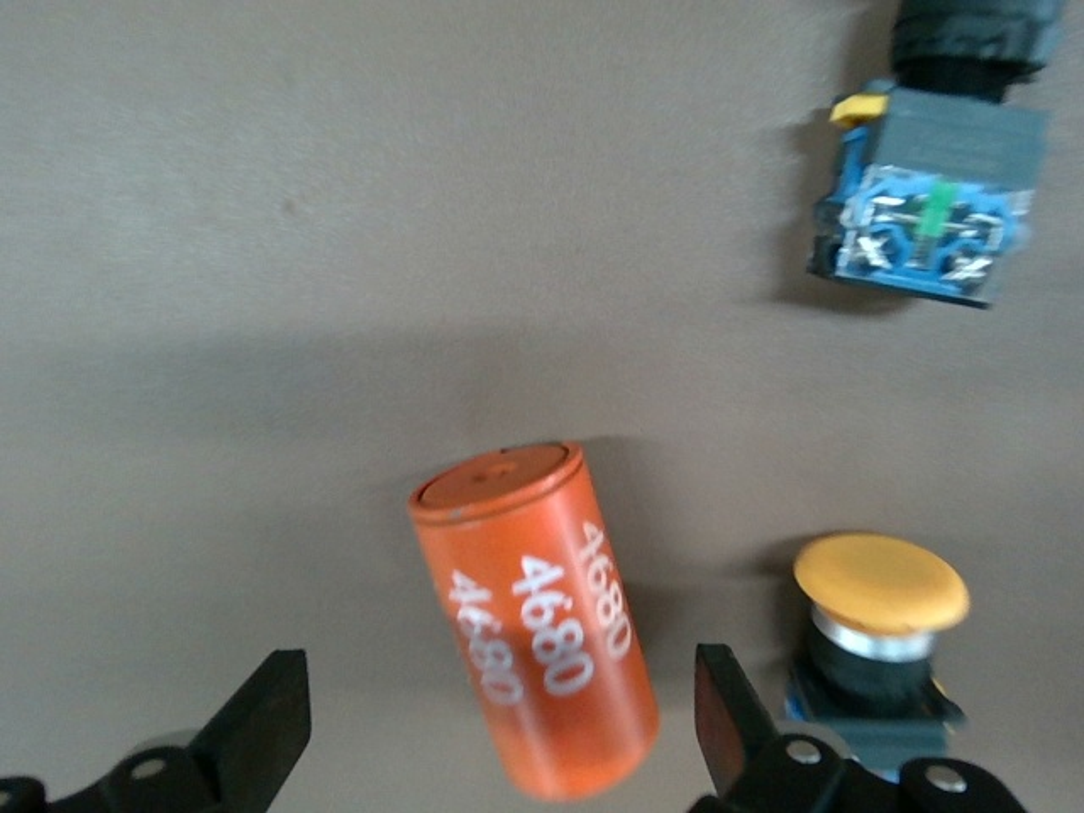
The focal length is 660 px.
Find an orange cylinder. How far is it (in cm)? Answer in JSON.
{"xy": [514, 541], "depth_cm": 15.1}
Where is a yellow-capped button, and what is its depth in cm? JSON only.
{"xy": [883, 585], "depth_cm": 15.9}
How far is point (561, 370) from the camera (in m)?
0.179
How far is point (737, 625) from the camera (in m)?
0.191
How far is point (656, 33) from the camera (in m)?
0.157
